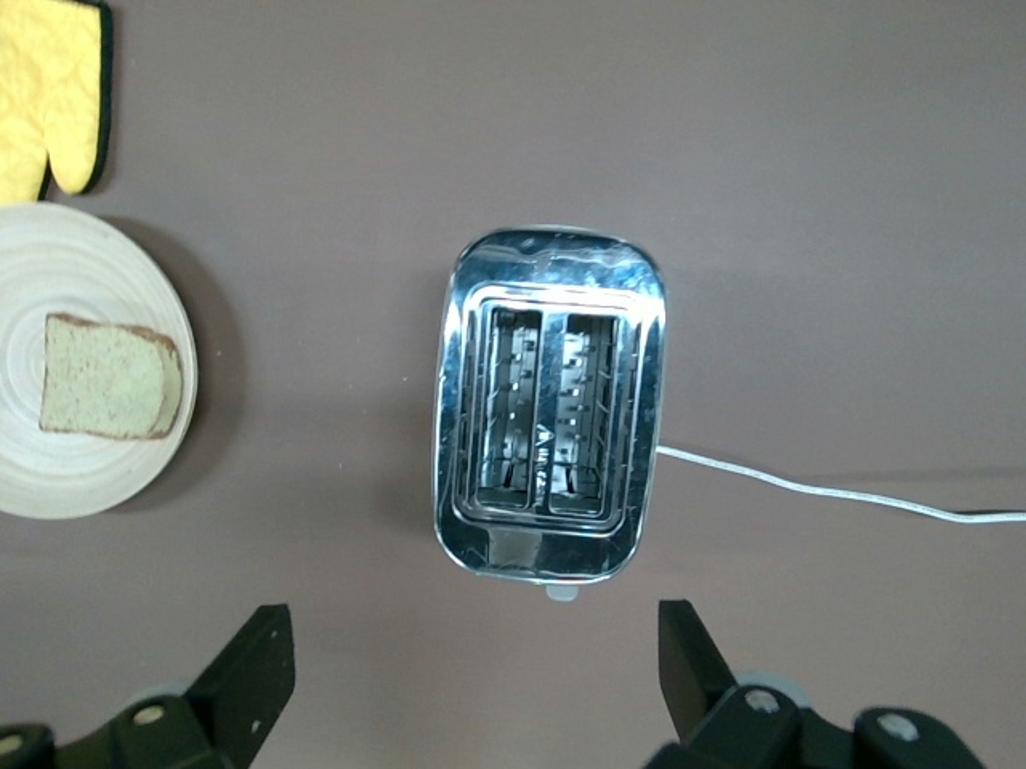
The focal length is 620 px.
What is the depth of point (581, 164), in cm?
58.6
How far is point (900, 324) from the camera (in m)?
0.584
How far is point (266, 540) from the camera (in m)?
0.636
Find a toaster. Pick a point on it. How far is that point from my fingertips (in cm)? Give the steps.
Where the fingertips would meet: at (475, 612), depth: about 16.4 cm
Toaster: at (553, 417), depth: about 43.2 cm
Ahead = object depth - fingertip depth = 43.2 - 16.4 = 26.8 cm
Right of the fingertips: about 3.7 cm
Down from the fingertips: about -3.9 cm
Distance = sqrt(ahead^2 + right^2 + down^2) = sqrt(26.8^2 + 3.7^2 + (-3.9)^2) = 27.3 cm
